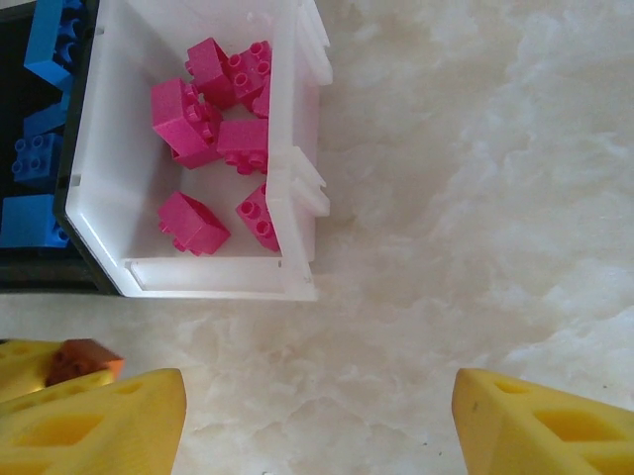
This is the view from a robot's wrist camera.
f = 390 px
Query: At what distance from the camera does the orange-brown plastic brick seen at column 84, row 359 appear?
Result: Measured from the camera, the orange-brown plastic brick seen at column 84, row 359 is 226 mm away.
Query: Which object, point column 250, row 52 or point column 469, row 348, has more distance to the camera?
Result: Of point column 250, row 52 and point column 469, row 348, the more distant from the viewpoint is point column 250, row 52.
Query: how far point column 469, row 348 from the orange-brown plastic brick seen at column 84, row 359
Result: The distance from point column 469, row 348 to the orange-brown plastic brick seen at column 84, row 359 is 217 mm.
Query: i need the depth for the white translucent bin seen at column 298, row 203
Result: Measured from the camera, the white translucent bin seen at column 298, row 203 is 186 mm away.
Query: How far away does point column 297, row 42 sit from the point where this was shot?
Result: From the lens, point column 297, row 42 is about 186 mm away.
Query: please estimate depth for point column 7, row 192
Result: Point column 7, row 192 appears at a camera distance of 272 mm.
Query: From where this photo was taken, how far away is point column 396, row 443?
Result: In camera coordinates, point column 396, row 443 has a depth of 204 mm.
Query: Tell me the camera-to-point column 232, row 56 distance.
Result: Point column 232, row 56 appears at a camera distance of 252 mm.
